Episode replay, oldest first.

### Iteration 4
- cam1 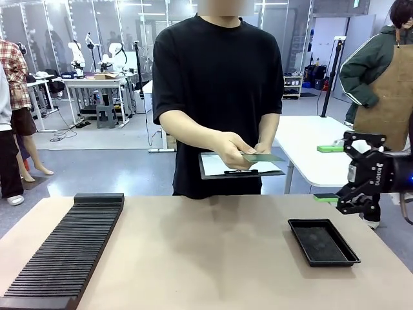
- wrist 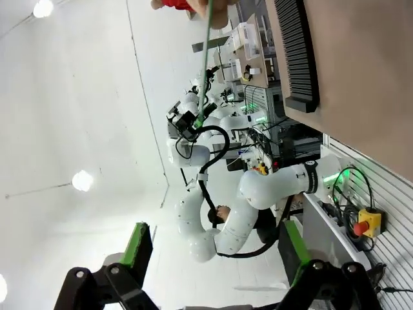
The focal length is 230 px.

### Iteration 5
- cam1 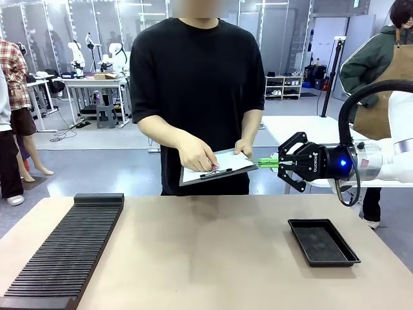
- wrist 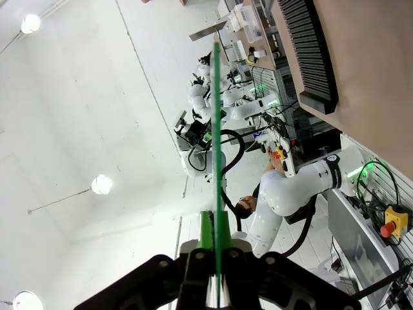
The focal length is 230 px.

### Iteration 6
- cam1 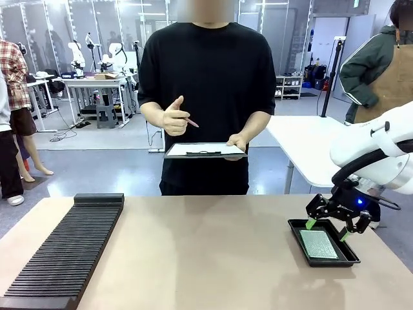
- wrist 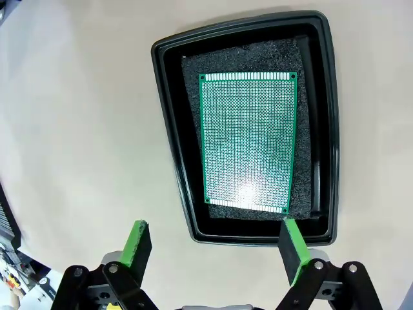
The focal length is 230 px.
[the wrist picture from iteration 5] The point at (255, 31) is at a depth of 1.5 m.
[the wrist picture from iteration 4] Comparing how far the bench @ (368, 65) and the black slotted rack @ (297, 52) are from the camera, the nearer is the bench.
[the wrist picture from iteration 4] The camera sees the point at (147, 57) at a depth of 4.4 m.
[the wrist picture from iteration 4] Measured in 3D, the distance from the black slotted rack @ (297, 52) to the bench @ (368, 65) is 0.3 m.
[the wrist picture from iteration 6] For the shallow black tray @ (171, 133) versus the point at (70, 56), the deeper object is the point at (70, 56).
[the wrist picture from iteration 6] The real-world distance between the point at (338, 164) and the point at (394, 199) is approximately 0.1 m.
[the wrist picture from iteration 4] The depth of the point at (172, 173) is 5.5 m.
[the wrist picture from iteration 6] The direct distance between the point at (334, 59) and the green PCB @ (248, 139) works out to 0.1 m.
